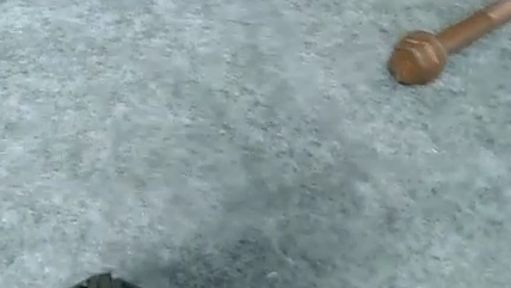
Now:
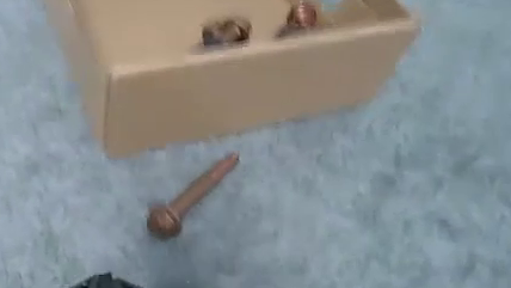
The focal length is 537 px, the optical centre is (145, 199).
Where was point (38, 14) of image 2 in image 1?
out of view
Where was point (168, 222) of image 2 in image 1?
[429, 59]
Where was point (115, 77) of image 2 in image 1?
out of view
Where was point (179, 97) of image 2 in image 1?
out of view
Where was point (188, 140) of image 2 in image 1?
out of view
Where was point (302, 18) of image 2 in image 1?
out of view
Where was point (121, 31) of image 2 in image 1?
out of view
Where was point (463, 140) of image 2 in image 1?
out of view
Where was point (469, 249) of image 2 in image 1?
out of view
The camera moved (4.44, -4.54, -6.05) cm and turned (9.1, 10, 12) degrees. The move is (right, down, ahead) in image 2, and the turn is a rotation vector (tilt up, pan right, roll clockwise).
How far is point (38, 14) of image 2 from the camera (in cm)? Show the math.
Match in image 1: out of view, so can't triangulate
Estimated depth ≈ 38.1 cm
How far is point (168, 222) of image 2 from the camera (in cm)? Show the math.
Match in image 1: (429, 59)
Lens distortion: small
Corrected for the turn = (429, 59) rotated by (-9.1, -10, -12) degrees = (289, 112)
Disparity in x = 289 - 168 = 121 px
Pixels from centre = 289 - 145 = 144 px
Depth = (focal length × move right - pixels from centre × move ahead) / disparity = (537 × 4.44 - 144 × (-6.05)) / 121 = (2384.28 - (-871.2)) / 121 = 3255.48 / 121 = 26.9 cm
